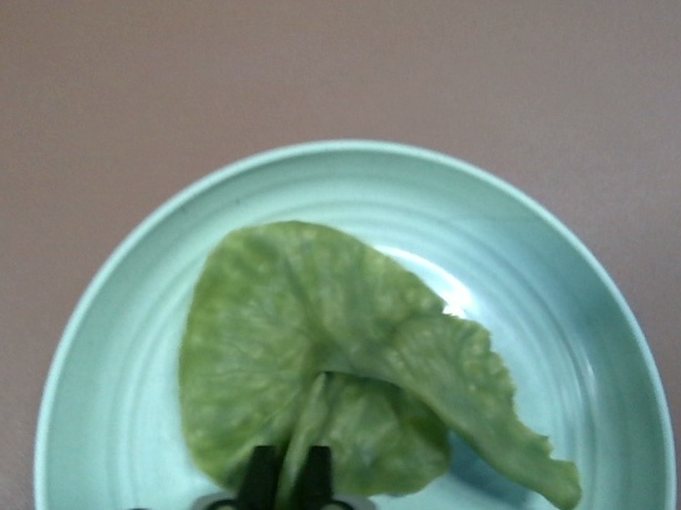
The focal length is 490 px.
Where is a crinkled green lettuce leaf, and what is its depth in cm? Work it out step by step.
Pixel: (316, 343)
Endpoints: (182, 405), (495, 354)
Size in the image = √((495 - 182)² + (405 - 354)²) = 317 px
Real size ≈ 10.5 cm
Depth = focal length · real size / size in the image = 490 · 10.5 / 317 = 16.2 cm
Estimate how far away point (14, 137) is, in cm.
18.2
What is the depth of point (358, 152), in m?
0.168
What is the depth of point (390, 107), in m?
0.201
